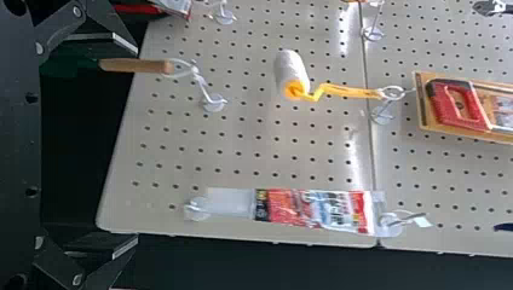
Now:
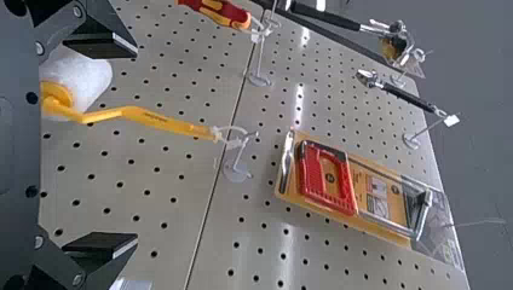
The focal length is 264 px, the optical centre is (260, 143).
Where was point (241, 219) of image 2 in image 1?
[395, 149]
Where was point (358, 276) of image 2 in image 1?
[493, 175]
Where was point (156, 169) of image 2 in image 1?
[329, 127]
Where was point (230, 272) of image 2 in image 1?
[398, 184]
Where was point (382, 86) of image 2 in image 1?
[503, 9]
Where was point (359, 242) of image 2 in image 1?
[490, 151]
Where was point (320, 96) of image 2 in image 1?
[430, 33]
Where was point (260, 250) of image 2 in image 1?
[415, 168]
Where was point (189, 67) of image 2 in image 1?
[319, 41]
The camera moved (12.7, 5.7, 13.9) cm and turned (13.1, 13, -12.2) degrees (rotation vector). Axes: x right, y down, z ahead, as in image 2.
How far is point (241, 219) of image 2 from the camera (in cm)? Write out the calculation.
Match in image 1: (395, 149)
Lens distortion: small
Corrected for the turn = (395, 149) rotated by (-13.1, -13, 12.2) degrees = (320, 229)
Shift in x = 320 - 241 = 79 px
Pixels from centre = 320 - 260 = 60 px
Depth = (focal length * move right - pixels from centre * move ahead) / shift = (264 * 12.7 - 60 * 13.9) / 79 = (3352.8 - 834) / 79 = 2518.8 / 79 = 31.9 cm
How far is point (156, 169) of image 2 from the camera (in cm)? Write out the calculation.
Match in image 1: (329, 127)
Lens distortion: small
Corrected for the turn = (329, 127) rotated by (-13.1, -13, 12.2) degrees = (264, 196)
Shift in x = 264 - 156 = 108 px
Pixels from centre = 264 - 260 = 4 px
Depth = (focal length * move right - pixels from centre * move ahead) / shift = (264 * 12.7 - 4 * 13.9) / 108 = (3352.8 - 55.6) / 108 = 3297.2 / 108 = 30.5 cm
